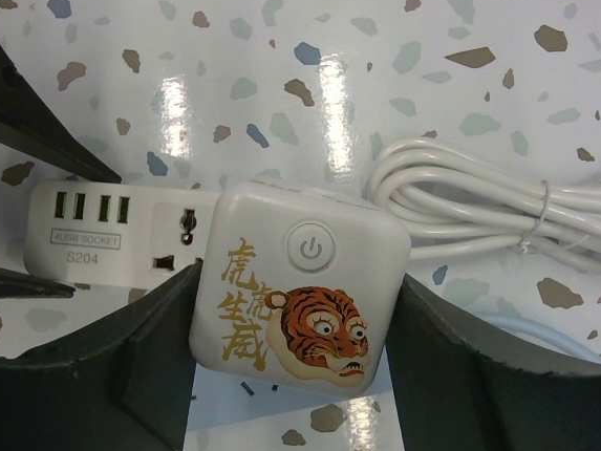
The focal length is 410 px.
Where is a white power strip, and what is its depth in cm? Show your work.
Position in the image: (93, 232)
Opposite edges: (117, 284), (124, 186)
Size in the image = sqrt((124 - 117)^2 + (284 - 186)^2) = 98 px
Physical size ≈ 4.7 cm
Distance from the camera = focal length * physical size / size in the image = 410 * 4.7 / 98 = 19.7 cm
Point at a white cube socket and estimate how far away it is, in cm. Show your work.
Position in the image: (305, 263)
Opposite edges: (203, 267), (393, 306)
Size in the image = sqrt((393 - 203)^2 + (306 - 267)^2) = 194 px
Physical size ≈ 5.5 cm
Distance from the camera = focal length * physical size / size in the image = 410 * 5.5 / 194 = 11.6 cm
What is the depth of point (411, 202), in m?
0.202
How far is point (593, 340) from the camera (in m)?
0.216
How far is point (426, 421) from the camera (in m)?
0.096
